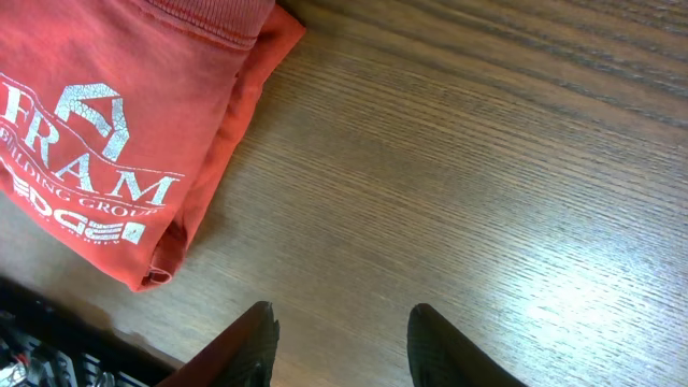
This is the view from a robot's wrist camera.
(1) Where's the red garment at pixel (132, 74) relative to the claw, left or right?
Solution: Left
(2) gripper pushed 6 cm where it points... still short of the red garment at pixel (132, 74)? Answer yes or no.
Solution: Yes
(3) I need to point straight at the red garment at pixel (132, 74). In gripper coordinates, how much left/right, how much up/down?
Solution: Left by 8.8 cm; up by 5.6 cm
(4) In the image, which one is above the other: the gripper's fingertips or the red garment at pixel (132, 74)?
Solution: The red garment at pixel (132, 74)
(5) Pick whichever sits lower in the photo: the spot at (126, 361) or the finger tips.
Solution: The spot at (126, 361)
